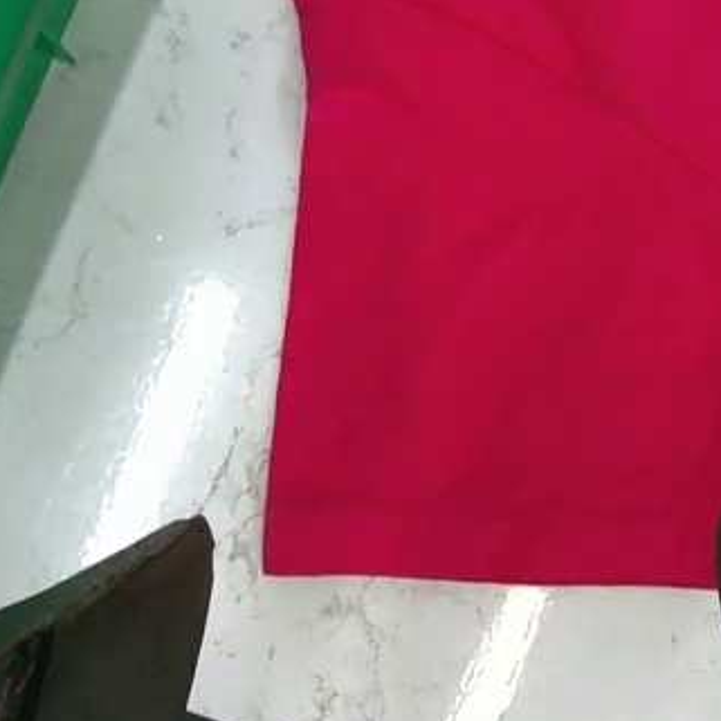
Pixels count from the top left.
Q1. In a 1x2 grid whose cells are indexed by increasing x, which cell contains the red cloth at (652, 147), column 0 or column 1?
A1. column 1

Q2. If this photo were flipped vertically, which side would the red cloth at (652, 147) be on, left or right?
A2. right

